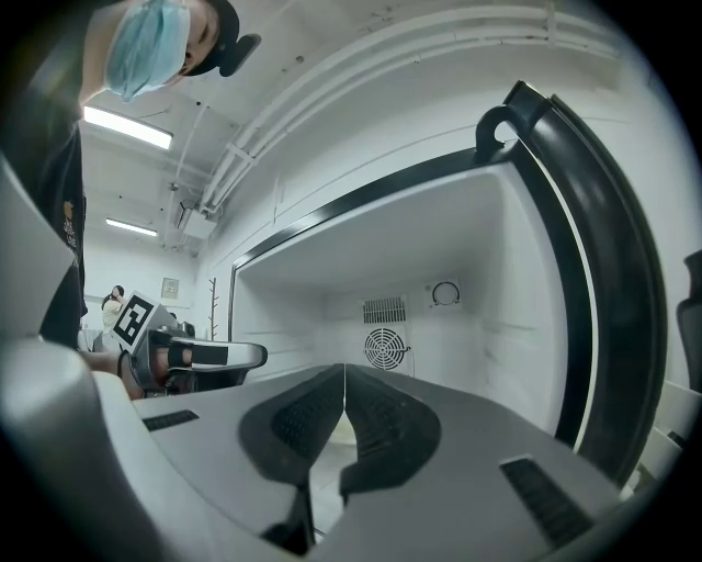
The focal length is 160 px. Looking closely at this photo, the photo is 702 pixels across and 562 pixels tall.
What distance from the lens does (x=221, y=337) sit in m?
1.771

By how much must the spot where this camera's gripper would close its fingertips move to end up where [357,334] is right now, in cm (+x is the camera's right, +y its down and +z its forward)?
(2.8, 5.7, 23.8)

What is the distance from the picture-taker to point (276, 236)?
0.197m

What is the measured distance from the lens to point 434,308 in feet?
0.878

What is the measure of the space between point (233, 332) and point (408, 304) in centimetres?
31.2

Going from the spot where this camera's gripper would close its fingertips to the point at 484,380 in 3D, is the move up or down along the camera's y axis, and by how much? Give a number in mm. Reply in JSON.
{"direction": "down", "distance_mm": 93}

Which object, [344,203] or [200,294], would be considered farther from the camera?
[200,294]

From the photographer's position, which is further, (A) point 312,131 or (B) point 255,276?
(A) point 312,131

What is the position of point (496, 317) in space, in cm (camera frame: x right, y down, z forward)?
(16.2, 3.8, 14.2)

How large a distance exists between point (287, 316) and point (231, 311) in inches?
4.52

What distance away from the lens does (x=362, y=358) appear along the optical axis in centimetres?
32.8

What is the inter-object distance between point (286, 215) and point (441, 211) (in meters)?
1.566

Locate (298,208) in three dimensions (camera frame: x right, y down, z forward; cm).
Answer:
(-42.1, -65.1, 134.5)

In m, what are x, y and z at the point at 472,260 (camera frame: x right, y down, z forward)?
(0.174, -0.031, 0.198)

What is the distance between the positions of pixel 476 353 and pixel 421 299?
131mm

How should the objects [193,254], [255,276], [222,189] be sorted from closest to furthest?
[255,276] < [222,189] < [193,254]

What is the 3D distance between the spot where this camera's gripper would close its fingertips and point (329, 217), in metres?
0.122

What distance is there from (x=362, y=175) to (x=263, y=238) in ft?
3.797

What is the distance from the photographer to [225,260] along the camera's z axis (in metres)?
2.158

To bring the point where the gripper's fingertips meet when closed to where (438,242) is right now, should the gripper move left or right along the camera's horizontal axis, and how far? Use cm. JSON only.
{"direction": "right", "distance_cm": 10.6}

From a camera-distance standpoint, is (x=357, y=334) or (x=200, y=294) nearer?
(x=357, y=334)

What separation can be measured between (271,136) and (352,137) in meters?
0.766

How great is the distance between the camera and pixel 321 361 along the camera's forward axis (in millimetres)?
382

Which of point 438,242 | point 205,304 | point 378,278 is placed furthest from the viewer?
point 205,304

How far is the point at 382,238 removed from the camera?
16.5cm

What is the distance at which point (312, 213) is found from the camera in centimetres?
16.4

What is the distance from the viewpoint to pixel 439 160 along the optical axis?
0.325 feet
